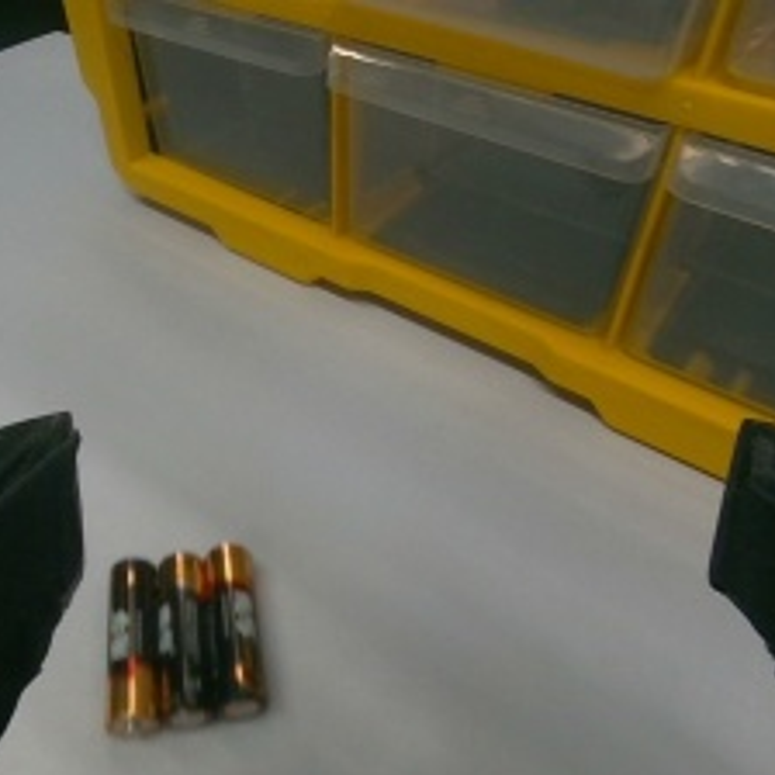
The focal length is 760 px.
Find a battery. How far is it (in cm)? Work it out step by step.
Location: (136, 579)
Endpoints: (133, 562), (133, 735)
Size in the image = 735 − 562 = 173 px
Actual size ≈ 4.9 cm
Depth = focal length × actual size ÷ size in the image = 760 × 4.9 ÷ 173 = 21.5 cm
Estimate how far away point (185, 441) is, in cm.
27.4
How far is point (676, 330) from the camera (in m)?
0.248
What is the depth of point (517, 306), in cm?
28.4
